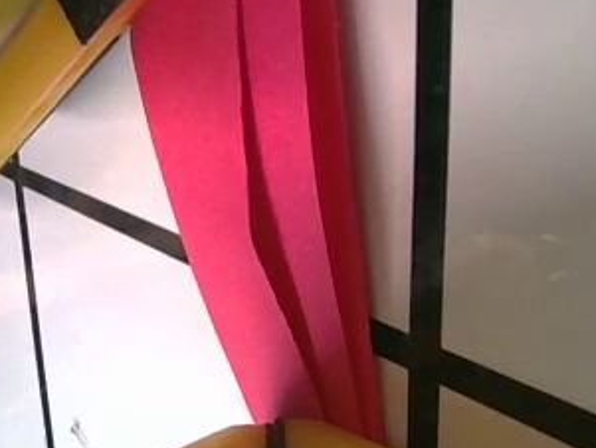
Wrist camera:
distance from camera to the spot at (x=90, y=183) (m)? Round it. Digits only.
0.13
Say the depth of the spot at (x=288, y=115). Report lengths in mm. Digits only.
79
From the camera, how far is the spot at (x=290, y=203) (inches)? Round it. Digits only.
3
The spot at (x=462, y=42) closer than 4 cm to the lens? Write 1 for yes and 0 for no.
0
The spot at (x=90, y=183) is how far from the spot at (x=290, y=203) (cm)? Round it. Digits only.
6
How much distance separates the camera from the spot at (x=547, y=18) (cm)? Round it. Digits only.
6
